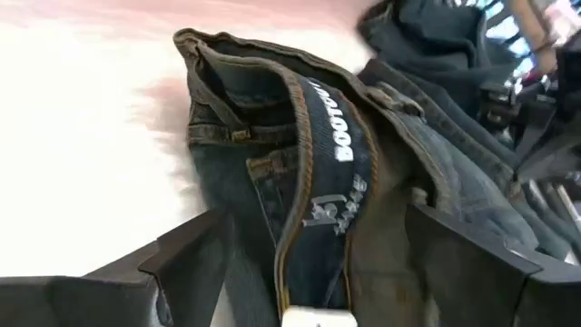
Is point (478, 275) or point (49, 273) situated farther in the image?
point (49, 273)

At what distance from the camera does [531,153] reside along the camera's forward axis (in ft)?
0.87

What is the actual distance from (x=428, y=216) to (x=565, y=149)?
0.26 metres

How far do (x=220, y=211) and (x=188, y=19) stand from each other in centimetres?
21.0

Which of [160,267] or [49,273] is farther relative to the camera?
[49,273]

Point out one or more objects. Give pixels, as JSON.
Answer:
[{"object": "waistband", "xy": [318, 163]}]

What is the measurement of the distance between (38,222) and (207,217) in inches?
4.34

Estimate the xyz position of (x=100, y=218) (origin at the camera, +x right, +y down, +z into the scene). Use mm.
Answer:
(-104, 28, 157)

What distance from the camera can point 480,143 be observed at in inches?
10.20

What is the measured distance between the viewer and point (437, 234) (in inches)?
3.38

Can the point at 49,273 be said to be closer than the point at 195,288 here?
No

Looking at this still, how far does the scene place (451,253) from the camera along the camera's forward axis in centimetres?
8.0

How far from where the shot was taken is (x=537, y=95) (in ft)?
0.92

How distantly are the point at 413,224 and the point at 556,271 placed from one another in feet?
0.14

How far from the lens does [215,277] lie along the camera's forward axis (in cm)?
8.8

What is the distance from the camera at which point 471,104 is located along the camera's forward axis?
1.083 ft

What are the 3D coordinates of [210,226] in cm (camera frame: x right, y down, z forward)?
(-2.4, 1.7, 8.4)

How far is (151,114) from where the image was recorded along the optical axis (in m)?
0.20
